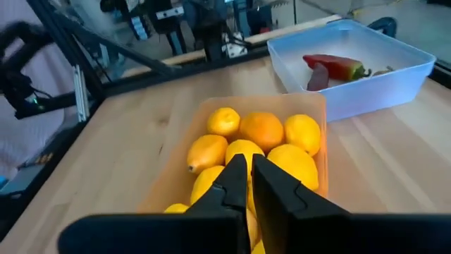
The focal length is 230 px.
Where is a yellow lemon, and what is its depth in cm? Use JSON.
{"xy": [287, 155], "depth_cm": 26.6}
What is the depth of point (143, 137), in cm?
46.3
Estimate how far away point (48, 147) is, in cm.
52.4
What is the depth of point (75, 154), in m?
0.481
